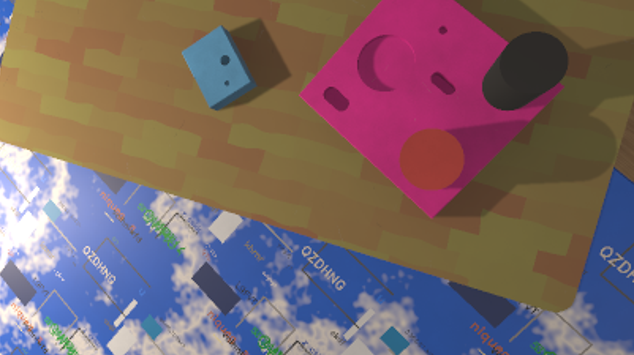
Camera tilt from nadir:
13 deg
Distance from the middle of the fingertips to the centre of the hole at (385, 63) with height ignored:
16 cm
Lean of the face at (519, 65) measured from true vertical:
90 deg
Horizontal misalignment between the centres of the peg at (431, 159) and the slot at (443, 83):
6 cm
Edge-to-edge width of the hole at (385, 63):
5 cm
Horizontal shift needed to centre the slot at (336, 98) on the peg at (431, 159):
9 cm
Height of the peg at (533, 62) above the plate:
6 cm
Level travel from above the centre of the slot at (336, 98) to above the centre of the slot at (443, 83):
9 cm
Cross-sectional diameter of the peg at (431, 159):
5 cm
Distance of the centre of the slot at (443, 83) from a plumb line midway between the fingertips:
14 cm
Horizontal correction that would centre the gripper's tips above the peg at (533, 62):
16 cm
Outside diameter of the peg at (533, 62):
4 cm
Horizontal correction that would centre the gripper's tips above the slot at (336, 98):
14 cm
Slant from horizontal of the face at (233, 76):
2 deg
